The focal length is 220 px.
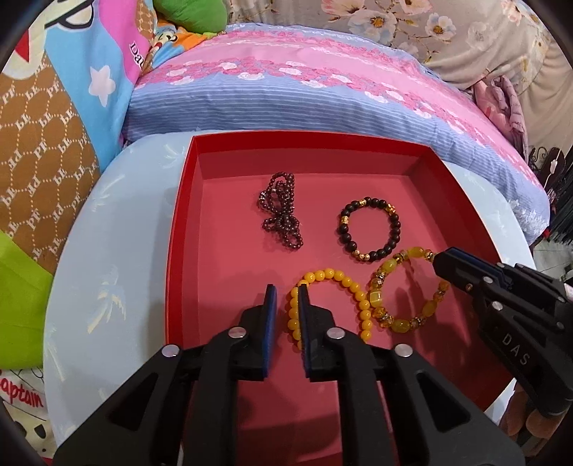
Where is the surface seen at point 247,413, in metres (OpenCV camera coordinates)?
(-0.024, 0.108, 0.098)

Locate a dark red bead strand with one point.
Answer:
[281,212]

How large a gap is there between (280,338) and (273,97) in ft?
0.889

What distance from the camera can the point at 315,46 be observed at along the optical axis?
1.505 feet

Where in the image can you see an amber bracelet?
(408, 290)

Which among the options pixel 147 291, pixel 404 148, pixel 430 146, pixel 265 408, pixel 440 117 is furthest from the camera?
pixel 440 117

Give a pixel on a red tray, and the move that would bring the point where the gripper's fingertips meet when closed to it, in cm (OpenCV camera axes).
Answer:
(178, 222), offset (-6.1, -4.1, -1.6)

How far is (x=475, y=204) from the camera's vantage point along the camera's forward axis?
0.750 ft

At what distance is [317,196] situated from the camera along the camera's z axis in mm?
191

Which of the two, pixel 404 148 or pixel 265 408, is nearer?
pixel 265 408

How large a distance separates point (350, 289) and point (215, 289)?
0.093m

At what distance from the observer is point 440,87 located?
1.896 ft

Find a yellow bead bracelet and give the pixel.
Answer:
(332, 305)

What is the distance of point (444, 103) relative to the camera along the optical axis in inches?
15.67

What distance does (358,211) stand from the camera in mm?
189

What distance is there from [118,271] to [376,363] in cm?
17.8

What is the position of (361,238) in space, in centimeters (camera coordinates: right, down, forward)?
(6.1, 0.4, 17.4)

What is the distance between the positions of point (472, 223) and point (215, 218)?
0.228 meters

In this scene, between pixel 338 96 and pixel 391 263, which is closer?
pixel 391 263

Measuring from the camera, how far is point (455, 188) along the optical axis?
16.6 cm

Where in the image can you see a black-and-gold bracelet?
(370, 229)

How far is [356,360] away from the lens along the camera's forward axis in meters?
0.062
